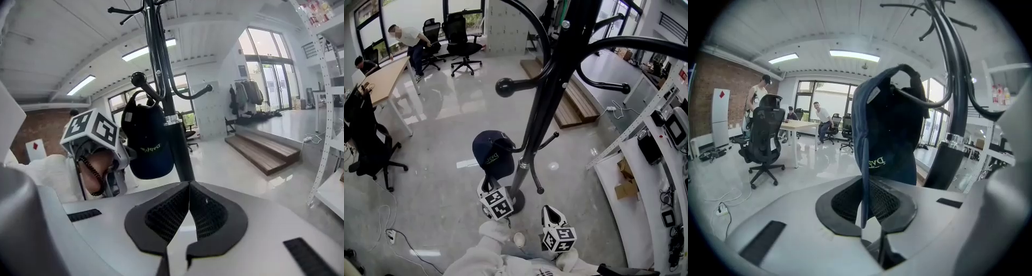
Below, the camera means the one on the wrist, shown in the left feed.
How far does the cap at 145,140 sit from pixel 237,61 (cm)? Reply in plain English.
Close to 416 cm.

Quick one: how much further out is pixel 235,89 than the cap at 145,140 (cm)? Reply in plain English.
By about 227 cm.

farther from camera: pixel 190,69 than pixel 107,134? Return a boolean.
true

